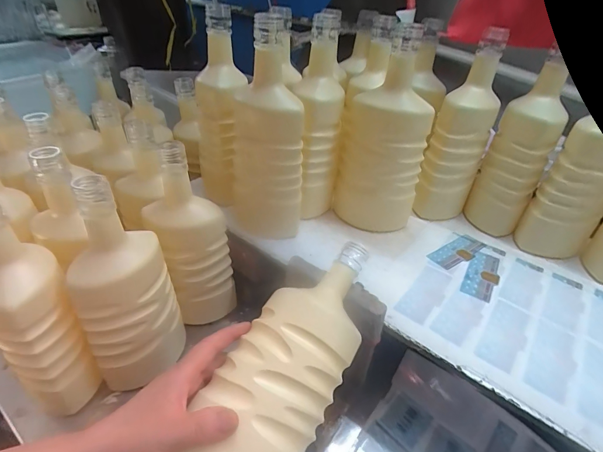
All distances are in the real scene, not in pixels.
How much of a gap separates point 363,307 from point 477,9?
1.254 feet

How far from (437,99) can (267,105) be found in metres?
0.251

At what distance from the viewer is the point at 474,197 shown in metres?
0.510

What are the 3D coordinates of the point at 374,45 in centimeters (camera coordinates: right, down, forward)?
(9.9, -24.3, 47.2)

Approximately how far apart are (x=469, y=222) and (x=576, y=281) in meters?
0.147

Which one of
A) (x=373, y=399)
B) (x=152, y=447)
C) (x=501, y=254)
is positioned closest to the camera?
(x=152, y=447)

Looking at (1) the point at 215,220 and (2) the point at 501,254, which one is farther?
(2) the point at 501,254

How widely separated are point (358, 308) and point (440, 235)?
22.2cm

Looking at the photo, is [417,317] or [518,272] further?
[518,272]

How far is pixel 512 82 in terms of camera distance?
452 millimetres

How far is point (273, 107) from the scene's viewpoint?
36.2 cm

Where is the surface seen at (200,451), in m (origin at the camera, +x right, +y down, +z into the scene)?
(-0.076, 0.170, 0.265)

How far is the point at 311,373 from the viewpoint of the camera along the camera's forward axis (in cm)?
29.6

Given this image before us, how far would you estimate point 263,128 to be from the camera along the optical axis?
0.387 m

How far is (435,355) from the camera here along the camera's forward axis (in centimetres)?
33.7

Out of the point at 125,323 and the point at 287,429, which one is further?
the point at 125,323

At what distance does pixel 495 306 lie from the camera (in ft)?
1.279

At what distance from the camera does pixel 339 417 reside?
395 mm

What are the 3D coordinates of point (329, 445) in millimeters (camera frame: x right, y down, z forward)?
(30, 234, 374)

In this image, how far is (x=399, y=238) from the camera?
486mm

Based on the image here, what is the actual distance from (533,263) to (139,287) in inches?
18.74

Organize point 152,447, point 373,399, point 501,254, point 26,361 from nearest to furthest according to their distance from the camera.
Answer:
point 152,447 < point 26,361 < point 373,399 < point 501,254

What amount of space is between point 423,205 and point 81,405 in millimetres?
496
